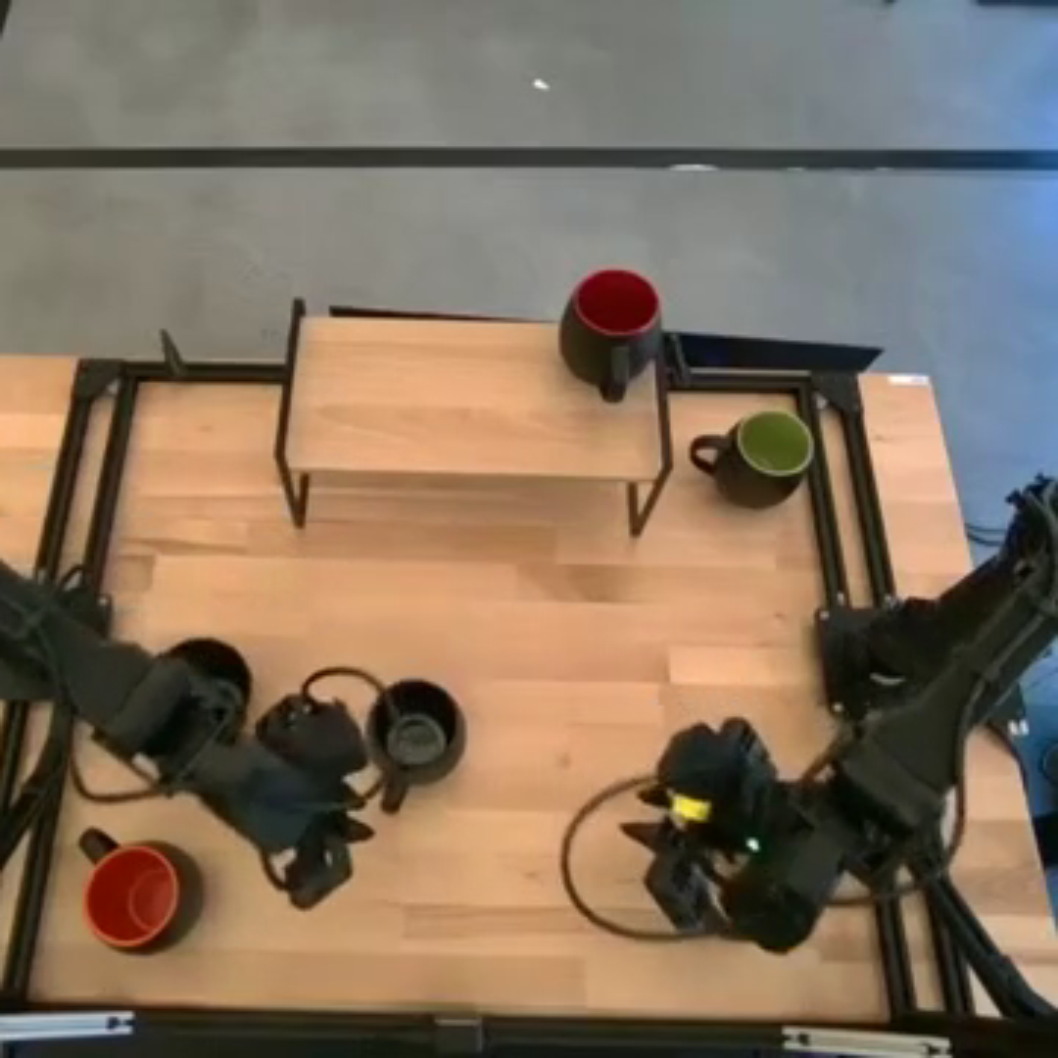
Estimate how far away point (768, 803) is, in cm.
70.4
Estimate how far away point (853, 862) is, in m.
0.63
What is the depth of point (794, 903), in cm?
61.0
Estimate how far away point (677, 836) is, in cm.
75.4
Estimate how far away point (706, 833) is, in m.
0.74
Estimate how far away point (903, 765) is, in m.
0.62
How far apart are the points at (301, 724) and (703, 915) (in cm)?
34.4
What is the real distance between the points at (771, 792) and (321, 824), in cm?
34.7
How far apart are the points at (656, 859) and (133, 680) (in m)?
0.41
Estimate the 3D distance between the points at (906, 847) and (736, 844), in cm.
13.5
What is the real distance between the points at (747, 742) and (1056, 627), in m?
0.26
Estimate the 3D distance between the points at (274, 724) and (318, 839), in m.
0.13
